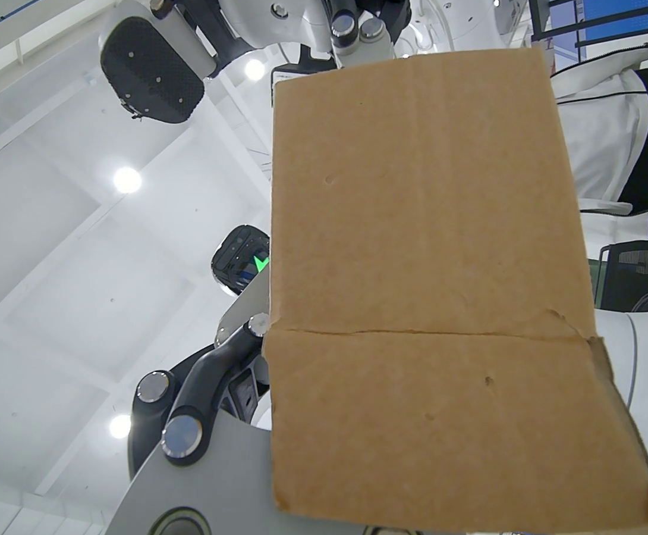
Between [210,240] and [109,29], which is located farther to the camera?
[210,240]

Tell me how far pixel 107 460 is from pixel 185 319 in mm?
2274

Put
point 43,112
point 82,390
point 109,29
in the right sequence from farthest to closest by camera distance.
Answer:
point 82,390 → point 43,112 → point 109,29

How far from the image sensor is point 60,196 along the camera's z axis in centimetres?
311.9

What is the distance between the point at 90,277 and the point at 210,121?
268.4 centimetres

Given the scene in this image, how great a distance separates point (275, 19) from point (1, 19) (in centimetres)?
456.1

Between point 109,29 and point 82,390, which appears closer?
point 109,29

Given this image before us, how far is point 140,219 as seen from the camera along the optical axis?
374.4cm

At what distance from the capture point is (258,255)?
60.9cm

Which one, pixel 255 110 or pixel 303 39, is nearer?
pixel 303 39

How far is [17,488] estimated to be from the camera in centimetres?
322.3

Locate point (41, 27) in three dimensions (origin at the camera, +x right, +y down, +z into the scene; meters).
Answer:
(-3.157, -2.697, 2.479)

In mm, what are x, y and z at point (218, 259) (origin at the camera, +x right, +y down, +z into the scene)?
(-236, -11, 594)

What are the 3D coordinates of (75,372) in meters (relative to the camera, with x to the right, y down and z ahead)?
(-3.315, 1.423, 3.499)

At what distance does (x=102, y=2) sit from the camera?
289.8 cm

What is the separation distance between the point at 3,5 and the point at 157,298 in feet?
12.709

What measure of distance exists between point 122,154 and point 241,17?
180.17 inches

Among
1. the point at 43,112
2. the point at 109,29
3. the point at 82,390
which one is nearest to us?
the point at 109,29

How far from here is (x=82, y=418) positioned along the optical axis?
144.27 inches

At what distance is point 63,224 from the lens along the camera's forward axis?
3.196 meters

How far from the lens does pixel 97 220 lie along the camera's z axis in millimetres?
3392

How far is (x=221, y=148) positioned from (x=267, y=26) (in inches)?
182.97

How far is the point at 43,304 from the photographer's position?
3135 mm
